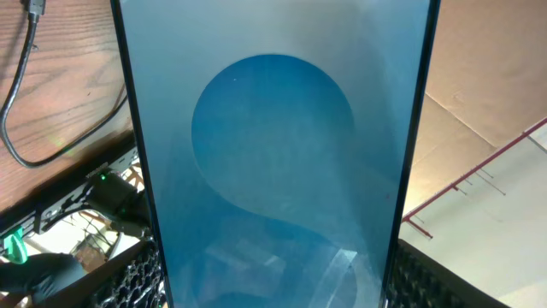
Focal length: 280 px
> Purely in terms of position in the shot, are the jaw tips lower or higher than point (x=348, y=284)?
The jaw tips are higher in the shot.
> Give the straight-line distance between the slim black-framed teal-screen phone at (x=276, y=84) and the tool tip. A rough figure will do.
The Euclidean distance from the gripper fingertips to the slim black-framed teal-screen phone at (x=276, y=84) is 0.06 m.
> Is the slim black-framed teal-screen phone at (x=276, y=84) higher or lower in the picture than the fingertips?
In the picture, the slim black-framed teal-screen phone at (x=276, y=84) appears higher than the fingertips.
